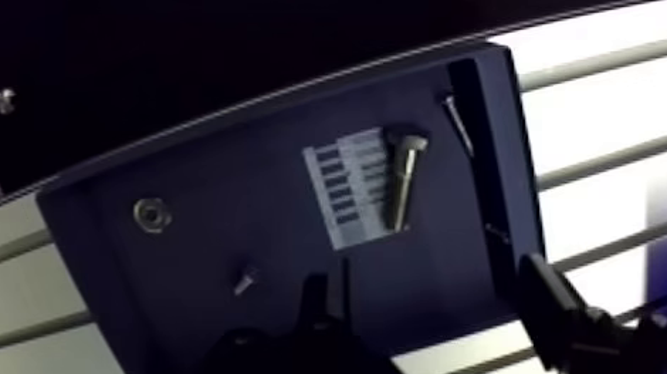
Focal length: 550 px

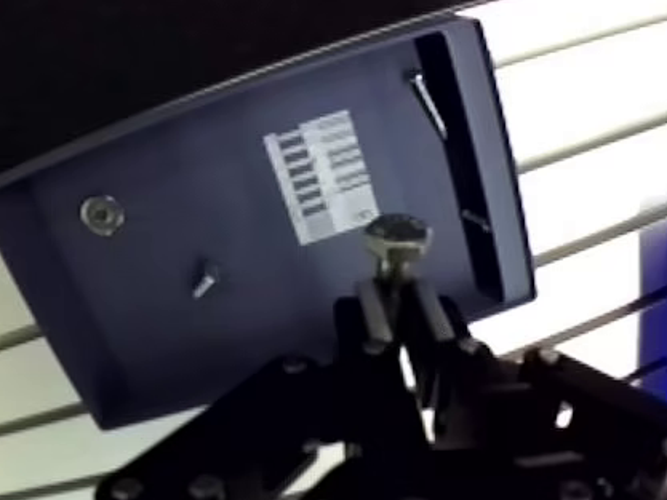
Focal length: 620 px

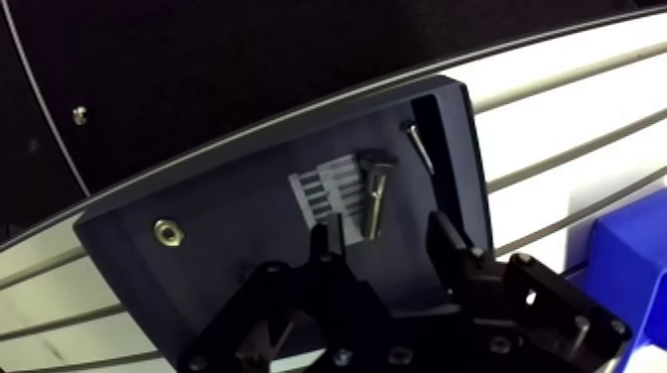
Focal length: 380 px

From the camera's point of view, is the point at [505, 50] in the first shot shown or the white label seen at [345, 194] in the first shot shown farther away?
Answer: white label seen at [345, 194] in the first shot shown
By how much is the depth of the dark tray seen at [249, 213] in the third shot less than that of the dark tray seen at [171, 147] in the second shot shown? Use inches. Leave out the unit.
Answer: 1.6
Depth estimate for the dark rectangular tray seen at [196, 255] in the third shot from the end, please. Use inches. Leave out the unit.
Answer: 9.9
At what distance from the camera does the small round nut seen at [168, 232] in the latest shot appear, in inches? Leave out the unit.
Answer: 8.0
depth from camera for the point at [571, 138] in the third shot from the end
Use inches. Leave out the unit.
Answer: 9.6
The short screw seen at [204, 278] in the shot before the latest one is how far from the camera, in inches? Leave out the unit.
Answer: 10.3
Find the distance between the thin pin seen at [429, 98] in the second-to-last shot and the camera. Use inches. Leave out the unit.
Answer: 9.5
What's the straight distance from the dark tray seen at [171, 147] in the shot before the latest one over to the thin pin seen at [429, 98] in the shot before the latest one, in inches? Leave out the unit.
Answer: 4.2
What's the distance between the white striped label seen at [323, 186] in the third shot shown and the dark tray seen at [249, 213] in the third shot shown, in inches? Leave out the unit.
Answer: 1.6
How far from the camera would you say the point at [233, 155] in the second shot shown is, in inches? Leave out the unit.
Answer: 9.7
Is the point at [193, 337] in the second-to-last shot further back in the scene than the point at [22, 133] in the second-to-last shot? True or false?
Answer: false
